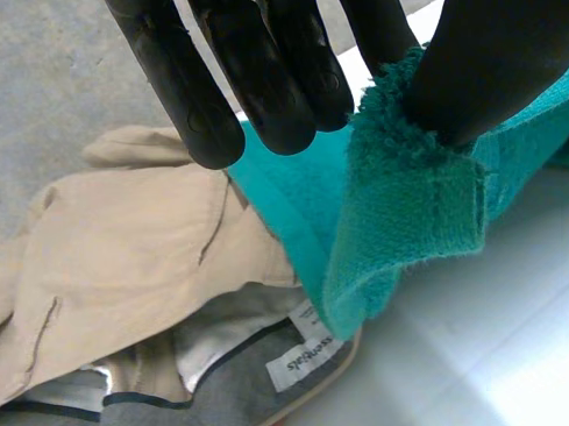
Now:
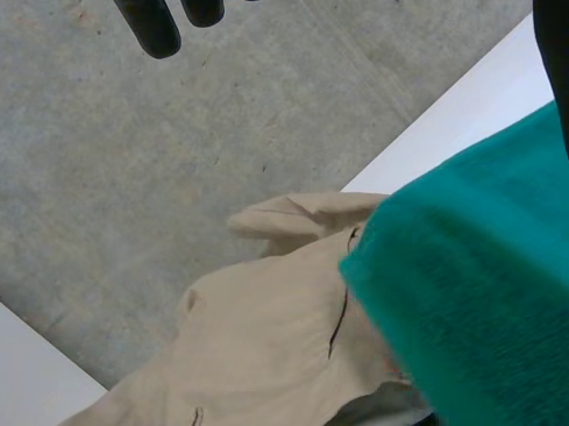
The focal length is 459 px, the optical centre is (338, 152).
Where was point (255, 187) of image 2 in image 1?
[137, 98]
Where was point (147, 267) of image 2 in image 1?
out of view
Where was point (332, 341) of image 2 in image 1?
[204, 251]
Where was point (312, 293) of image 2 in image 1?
[190, 209]
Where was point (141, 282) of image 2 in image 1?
out of view
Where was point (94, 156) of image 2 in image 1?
out of view
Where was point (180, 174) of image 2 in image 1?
[54, 64]
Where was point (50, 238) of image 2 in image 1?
out of view
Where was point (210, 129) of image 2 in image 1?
[98, 25]
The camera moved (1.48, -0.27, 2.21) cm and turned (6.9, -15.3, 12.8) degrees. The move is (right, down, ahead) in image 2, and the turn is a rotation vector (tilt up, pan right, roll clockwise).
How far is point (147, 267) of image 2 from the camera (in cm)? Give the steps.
In image 1: out of view, so can't triangulate
Depth: about 62.5 cm
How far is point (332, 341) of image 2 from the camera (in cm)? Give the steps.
In image 1: (204, 251)
Lens distortion: small
Corrected for the turn = (204, 251) rotated by (-6.9, 15.3, -12.8) degrees = (358, 320)
Shift in x = 358 - 332 = 26 px
Pixels from centre = 358 - 338 = 20 px
Depth = (focal length * move right - pixels from centre * move ahead) / shift = (459 * 1.48 - 20 * 2.21) / 26 = (679.32 - 44.2) / 26 = 635.12 / 26 = 24.4 cm
